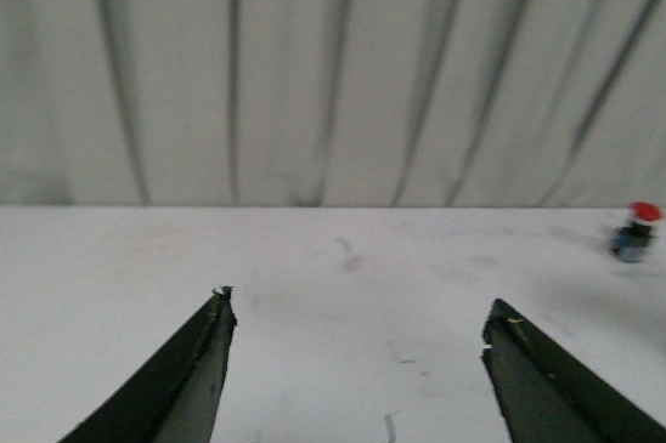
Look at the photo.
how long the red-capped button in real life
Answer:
The object referred to as the red-capped button is roughly 8.0 cm long.
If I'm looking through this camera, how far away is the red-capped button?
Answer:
The picture puts the red-capped button at a depth of 61.8 cm.
